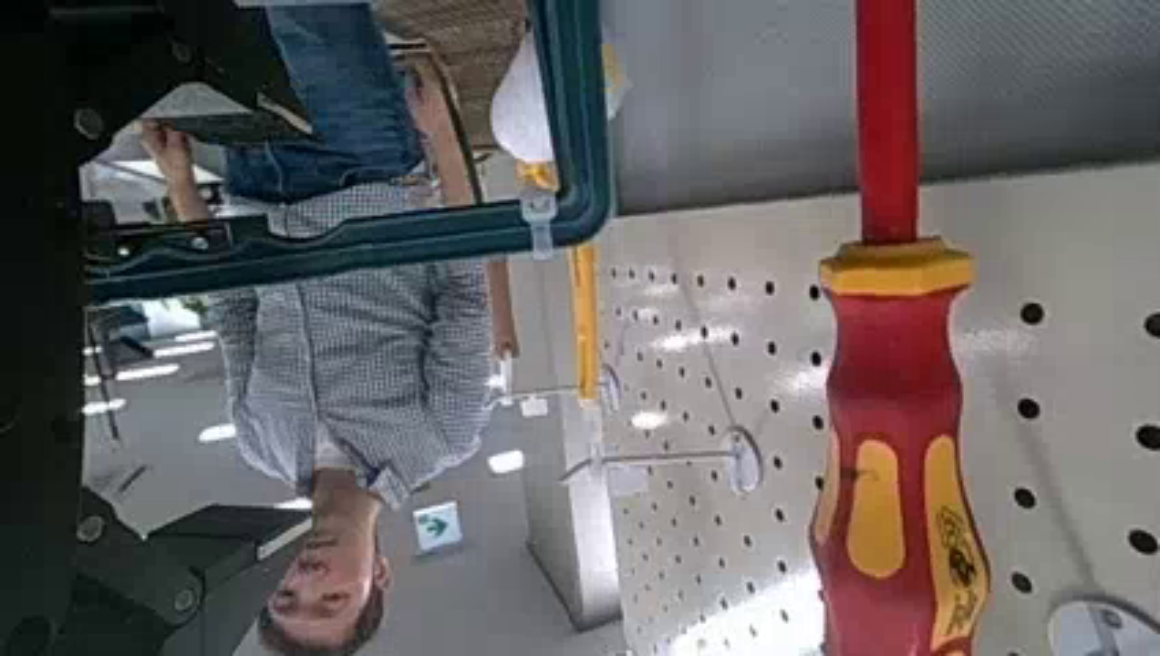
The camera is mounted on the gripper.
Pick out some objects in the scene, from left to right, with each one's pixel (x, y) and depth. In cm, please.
- green exit sign: [436, 526]; 329.7 cm
- dark green plastic frame: [567, 31]; 13.0 cm
- white pegboard: [715, 321]; 32.5 cm
- white pegboard hook: [740, 455]; 31.8 cm
- red yellow screwdriver: [895, 542]; 10.9 cm

